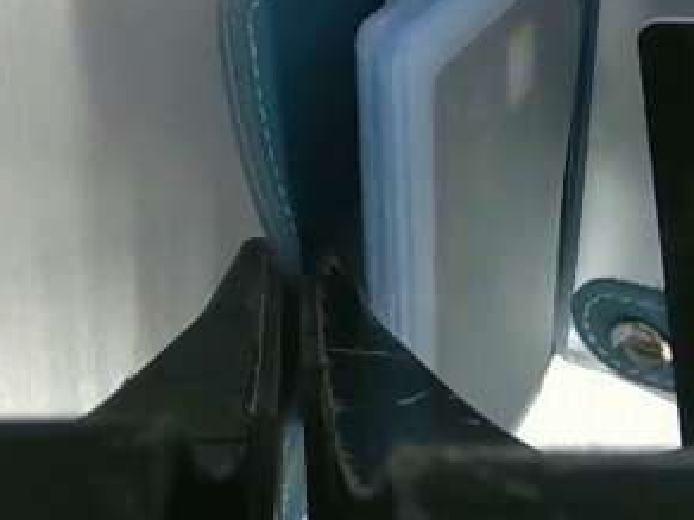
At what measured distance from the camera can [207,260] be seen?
0.518 feet

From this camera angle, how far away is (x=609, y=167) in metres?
0.168

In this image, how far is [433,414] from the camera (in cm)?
8.4

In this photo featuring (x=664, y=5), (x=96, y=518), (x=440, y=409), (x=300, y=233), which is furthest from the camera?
(x=664, y=5)

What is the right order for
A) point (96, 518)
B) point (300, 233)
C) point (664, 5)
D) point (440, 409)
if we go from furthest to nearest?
point (664, 5)
point (300, 233)
point (440, 409)
point (96, 518)

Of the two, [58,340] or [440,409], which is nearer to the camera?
[440,409]

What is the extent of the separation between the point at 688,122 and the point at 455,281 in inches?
1.49

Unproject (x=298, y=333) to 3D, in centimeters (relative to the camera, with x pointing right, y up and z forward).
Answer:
(-0.6, -0.8, 10.8)

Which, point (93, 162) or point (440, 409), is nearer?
point (440, 409)

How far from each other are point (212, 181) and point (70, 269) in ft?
0.088

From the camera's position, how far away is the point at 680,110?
0.117 meters

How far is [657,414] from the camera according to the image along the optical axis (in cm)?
23.9

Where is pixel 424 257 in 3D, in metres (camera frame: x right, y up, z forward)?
(0.010, 0.001, 0.118)

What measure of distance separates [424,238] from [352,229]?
0.016 metres

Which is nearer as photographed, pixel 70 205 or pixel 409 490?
pixel 409 490

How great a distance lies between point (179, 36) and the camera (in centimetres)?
13.4

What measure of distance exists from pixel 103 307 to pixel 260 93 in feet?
0.189

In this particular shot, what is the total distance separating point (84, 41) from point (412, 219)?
5.5 cm

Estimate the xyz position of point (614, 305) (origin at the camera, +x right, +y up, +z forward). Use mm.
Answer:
(51, -8, 182)

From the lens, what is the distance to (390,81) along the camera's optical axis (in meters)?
0.102

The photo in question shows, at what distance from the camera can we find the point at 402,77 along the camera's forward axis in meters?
0.102

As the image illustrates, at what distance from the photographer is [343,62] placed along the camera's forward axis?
125 mm

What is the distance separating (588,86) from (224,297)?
0.262 ft
